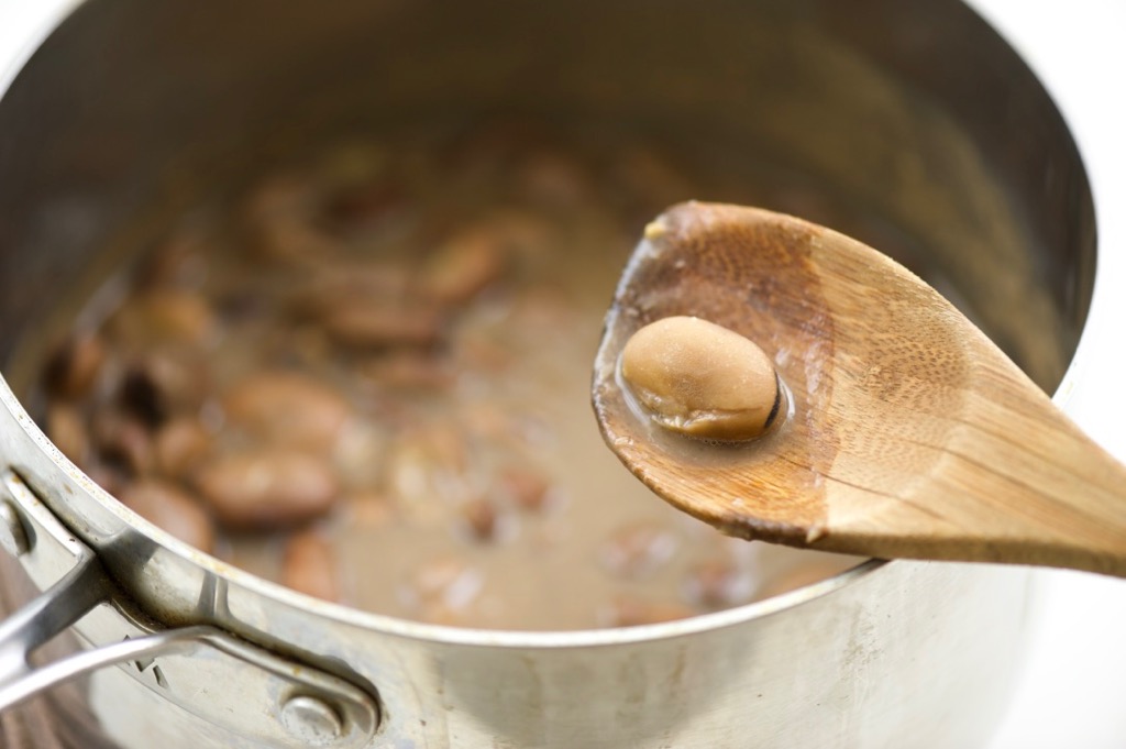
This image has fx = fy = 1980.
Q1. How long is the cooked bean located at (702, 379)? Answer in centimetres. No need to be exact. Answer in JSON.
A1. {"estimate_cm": 2}

